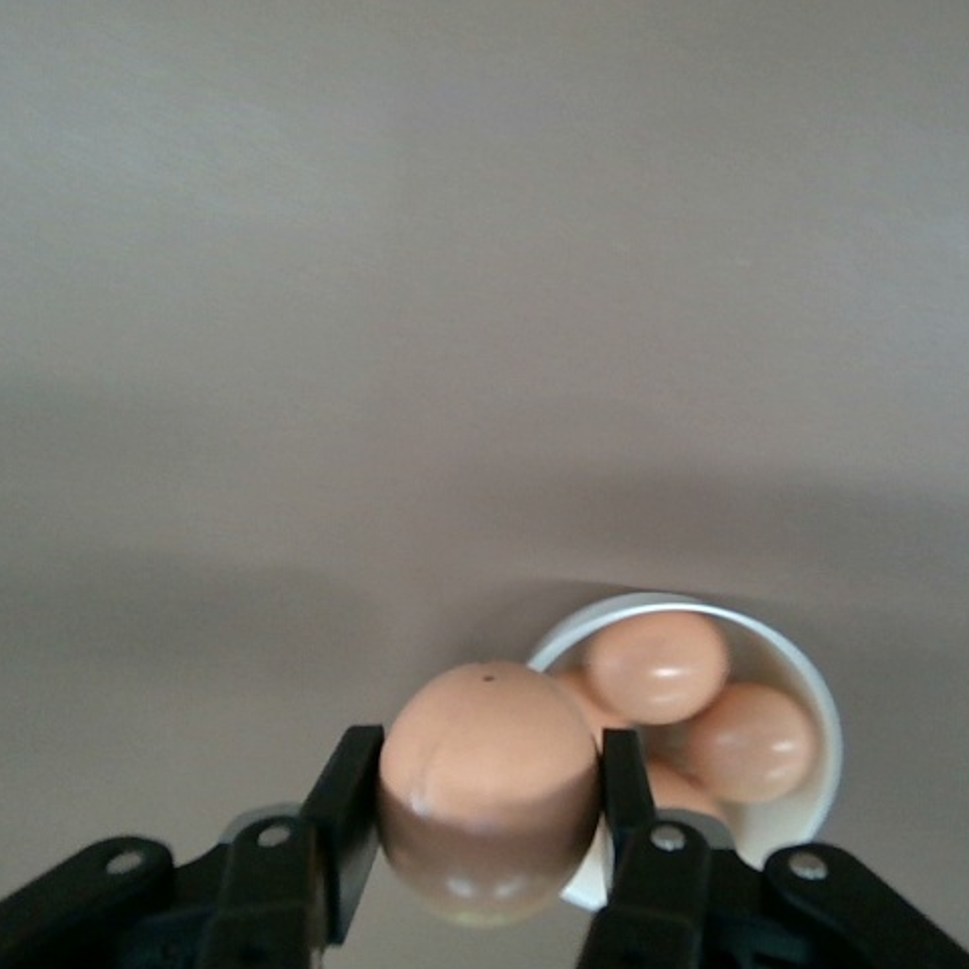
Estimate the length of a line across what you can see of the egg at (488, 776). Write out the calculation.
True size ≈ 4.7 cm
Endpoints: (488, 662), (488, 925)
Apparent size = 925 - 662 = 263 px
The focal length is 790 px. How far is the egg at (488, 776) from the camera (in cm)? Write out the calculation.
Depth = focal length * true size / apparent size = 790 * 4.7 / 263 = 14.1 cm
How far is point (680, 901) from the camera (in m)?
0.100
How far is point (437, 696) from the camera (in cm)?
15.3
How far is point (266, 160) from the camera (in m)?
0.263
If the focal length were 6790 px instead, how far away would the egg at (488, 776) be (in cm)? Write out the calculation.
Depth = focal length * true size / apparent size = 6790 * 4.7 / 263 = 121.3 cm
